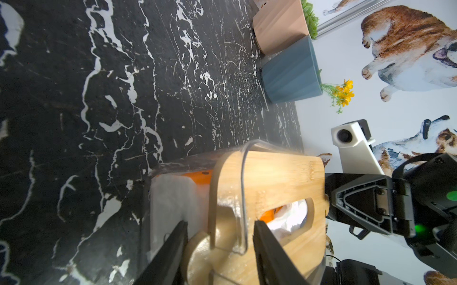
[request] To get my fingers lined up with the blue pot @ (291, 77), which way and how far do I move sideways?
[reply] 6.1 in to the right
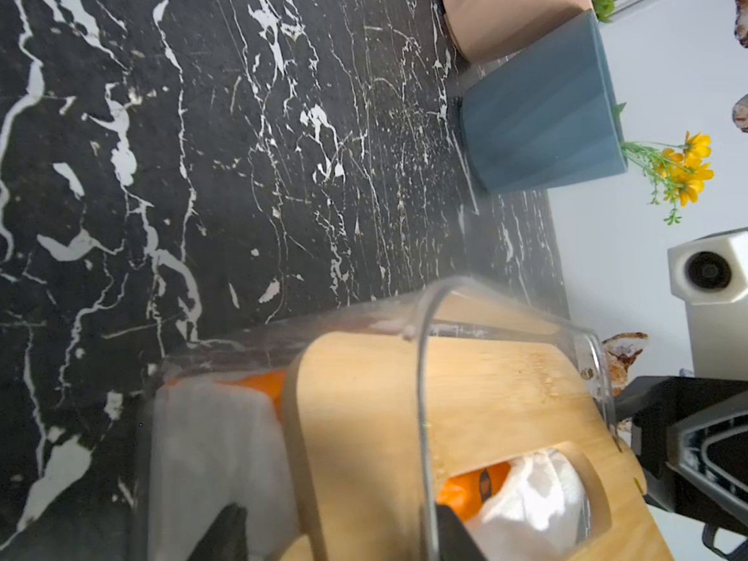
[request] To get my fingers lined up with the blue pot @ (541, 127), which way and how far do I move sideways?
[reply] 6.7 in to the right
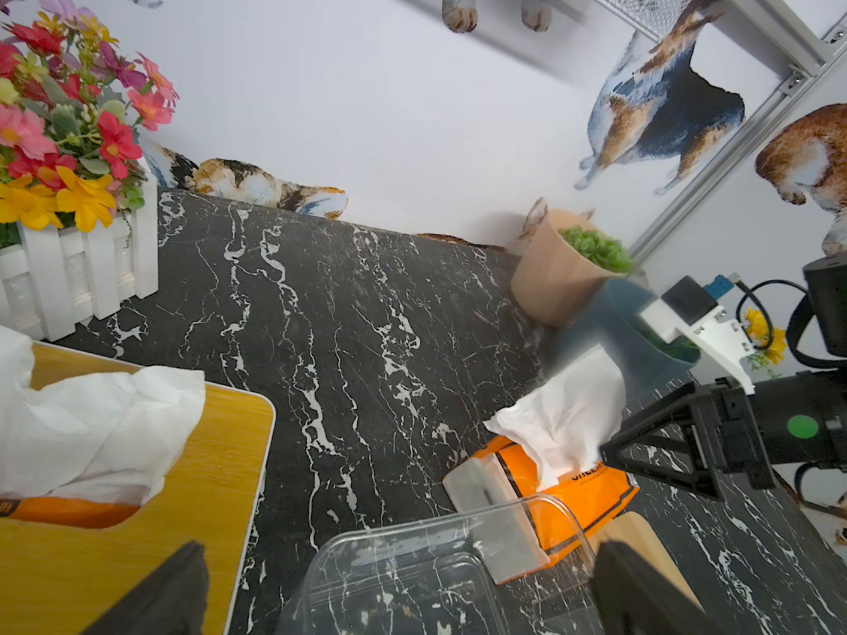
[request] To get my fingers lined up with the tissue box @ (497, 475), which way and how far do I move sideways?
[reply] 2.9 in to the right
